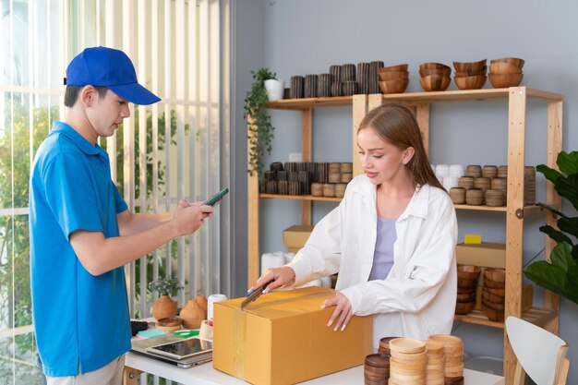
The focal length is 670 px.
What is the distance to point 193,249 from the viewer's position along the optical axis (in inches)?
172

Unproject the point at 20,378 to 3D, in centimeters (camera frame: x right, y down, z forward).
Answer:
(-136, 94, 340)

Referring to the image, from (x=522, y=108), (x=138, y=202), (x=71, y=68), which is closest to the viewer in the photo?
(x=71, y=68)

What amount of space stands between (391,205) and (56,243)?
1.14m

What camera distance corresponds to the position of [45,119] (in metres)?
3.43

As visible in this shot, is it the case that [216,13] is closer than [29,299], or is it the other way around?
[29,299]

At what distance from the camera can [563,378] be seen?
1969 millimetres

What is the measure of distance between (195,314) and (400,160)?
1006 mm

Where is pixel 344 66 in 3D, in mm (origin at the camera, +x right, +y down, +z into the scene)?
(333, -749, 4004)

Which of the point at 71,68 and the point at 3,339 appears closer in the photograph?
the point at 71,68

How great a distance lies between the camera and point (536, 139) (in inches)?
147

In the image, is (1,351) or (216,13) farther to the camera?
(216,13)

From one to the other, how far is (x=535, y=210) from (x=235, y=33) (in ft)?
7.66

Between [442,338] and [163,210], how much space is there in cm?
255

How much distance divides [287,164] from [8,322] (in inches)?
73.8

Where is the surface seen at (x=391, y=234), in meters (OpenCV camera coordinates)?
(0.36, 0.15, 2.35)

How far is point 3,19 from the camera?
10.5 feet

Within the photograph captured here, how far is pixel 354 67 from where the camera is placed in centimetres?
399

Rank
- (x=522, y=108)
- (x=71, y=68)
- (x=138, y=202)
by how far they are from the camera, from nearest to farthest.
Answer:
(x=71, y=68) → (x=522, y=108) → (x=138, y=202)

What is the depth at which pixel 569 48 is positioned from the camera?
361 centimetres

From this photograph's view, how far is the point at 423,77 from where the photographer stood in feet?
12.1

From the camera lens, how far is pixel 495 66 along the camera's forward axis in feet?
11.3

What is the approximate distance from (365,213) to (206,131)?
7.31ft
